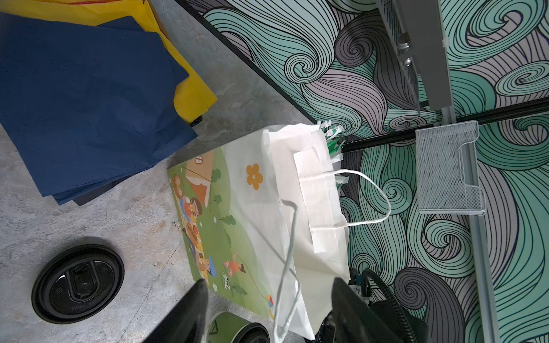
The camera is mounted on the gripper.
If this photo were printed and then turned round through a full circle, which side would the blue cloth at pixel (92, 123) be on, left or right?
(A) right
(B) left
(B)

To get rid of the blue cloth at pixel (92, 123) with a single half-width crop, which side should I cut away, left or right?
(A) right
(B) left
(B)

